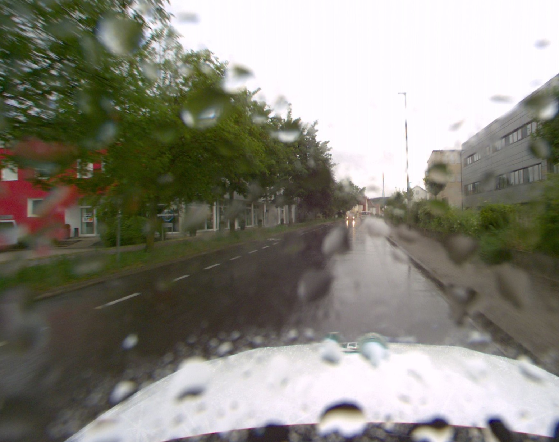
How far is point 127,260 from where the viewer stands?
11.0m

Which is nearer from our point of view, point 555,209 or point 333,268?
point 555,209

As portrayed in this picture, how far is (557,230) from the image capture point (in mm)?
5190

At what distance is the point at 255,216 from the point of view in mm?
50396

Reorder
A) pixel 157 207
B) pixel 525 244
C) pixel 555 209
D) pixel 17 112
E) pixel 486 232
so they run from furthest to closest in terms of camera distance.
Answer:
pixel 157 207
pixel 486 232
pixel 17 112
pixel 525 244
pixel 555 209

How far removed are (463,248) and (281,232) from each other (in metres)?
16.9

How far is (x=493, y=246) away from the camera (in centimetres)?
796

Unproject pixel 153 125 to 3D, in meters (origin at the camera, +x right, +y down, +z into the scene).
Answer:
(-2.90, -2.28, 9.17)

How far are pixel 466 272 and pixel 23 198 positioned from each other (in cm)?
3254

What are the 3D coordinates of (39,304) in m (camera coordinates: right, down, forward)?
(-4.00, 1.42, 7.11)

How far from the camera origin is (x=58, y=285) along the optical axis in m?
8.16

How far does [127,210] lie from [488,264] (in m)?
13.2

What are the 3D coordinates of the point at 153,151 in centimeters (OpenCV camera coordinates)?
(-359, -209, 1147)

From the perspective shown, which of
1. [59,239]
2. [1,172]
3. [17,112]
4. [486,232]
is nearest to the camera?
[17,112]

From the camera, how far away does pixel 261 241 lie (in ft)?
66.8

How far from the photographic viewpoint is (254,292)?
7048mm

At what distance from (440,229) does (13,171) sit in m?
14.2

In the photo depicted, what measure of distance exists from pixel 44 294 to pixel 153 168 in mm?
5536

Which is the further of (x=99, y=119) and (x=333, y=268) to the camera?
(x=333, y=268)

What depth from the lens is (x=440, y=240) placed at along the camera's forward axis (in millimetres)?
14602

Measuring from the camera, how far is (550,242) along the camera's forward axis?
5917 millimetres

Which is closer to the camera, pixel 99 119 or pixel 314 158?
pixel 99 119

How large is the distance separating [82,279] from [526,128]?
13.1 metres
